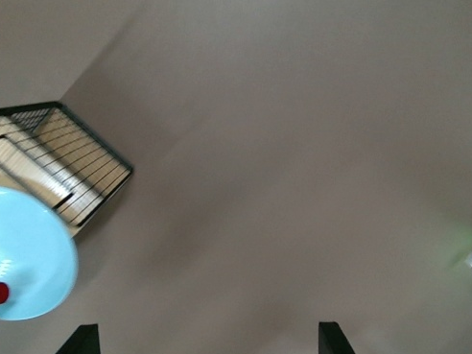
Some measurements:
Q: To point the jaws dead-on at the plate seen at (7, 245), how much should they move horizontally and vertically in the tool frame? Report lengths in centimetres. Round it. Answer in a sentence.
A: To center the plate seen at (7, 245) on the tool axis, the gripper moves 27 cm left and 4 cm down.
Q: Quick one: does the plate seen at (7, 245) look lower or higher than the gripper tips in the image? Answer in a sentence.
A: The plate seen at (7, 245) is higher in the image.
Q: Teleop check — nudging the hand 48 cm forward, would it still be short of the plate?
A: Nope
